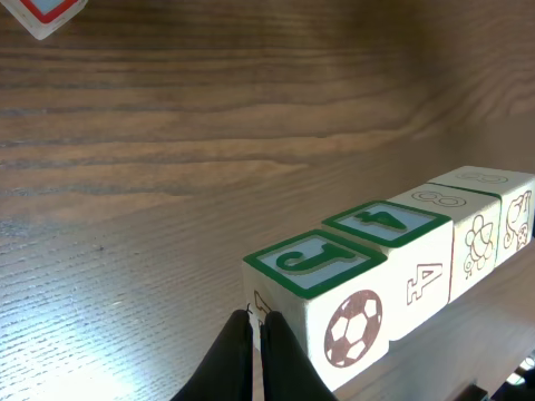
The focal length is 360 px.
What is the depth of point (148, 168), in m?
0.22
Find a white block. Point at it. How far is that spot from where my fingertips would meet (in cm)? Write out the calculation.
Where the fingertips would meet: pixel (254, 329), depth ≈ 9.5 cm
White block: pixel (512, 185), depth ≈ 14.0 cm
Forward = object depth - fingertip depth = 14.0 - 9.5 = 4.5 cm
Right of the fingertips ≈ 10.0 cm
Down from the fingertips ≈ -4.0 cm
Straight-line distance = √(forward² + right² + down²) = √(4.5² + 10.0² + (-4.0)²) = 11.7 cm
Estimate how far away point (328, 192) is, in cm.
30.6
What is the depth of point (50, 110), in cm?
18.5
